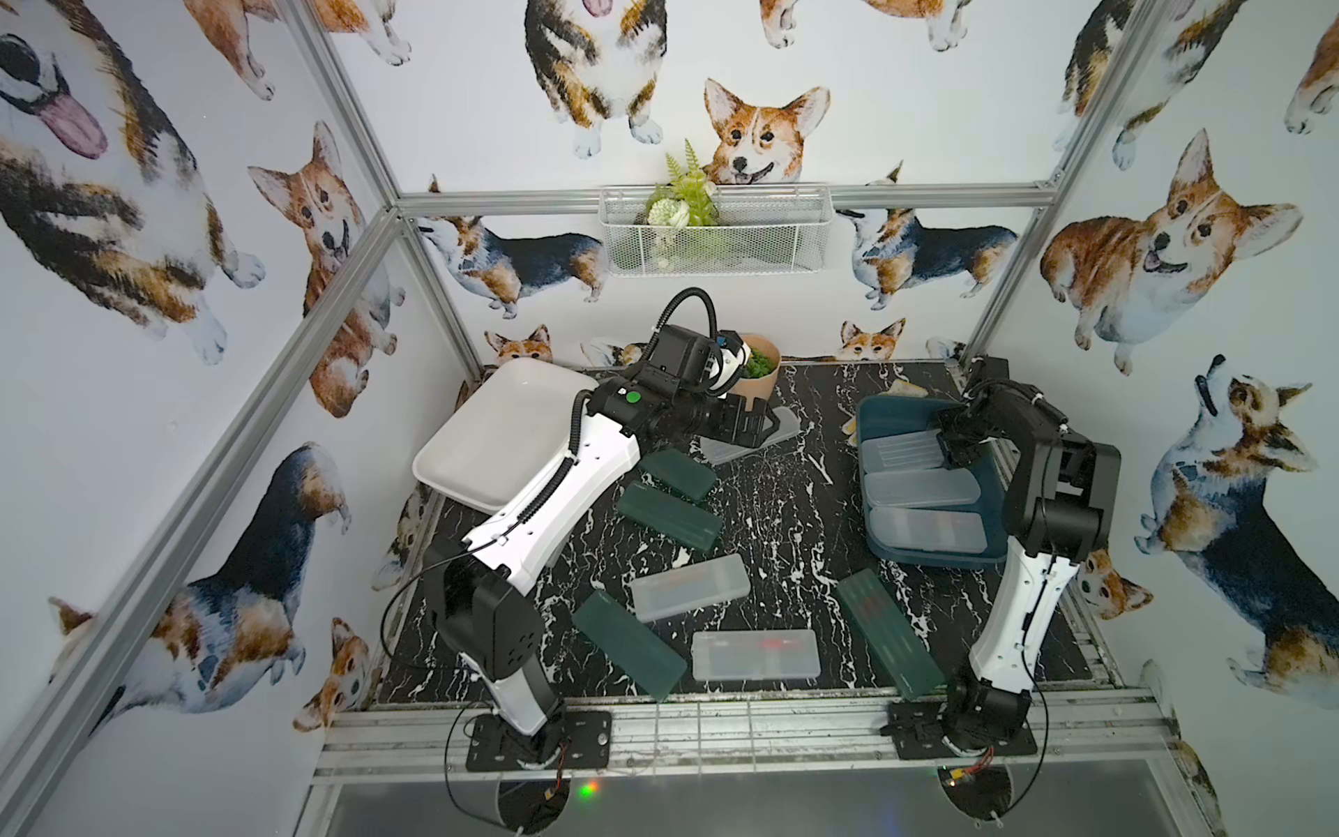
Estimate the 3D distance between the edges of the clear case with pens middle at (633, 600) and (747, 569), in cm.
20.0
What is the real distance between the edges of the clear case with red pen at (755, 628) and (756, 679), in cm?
7.4
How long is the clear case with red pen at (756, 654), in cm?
20.4
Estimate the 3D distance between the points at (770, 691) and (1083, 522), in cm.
49.3
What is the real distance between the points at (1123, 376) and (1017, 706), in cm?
54.7
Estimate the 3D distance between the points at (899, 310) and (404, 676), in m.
1.172
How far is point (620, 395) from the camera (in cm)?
55.6
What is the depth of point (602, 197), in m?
0.911
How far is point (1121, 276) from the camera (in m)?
0.840
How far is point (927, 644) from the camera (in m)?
0.841
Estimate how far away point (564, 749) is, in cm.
74.2
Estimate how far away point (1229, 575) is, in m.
0.681
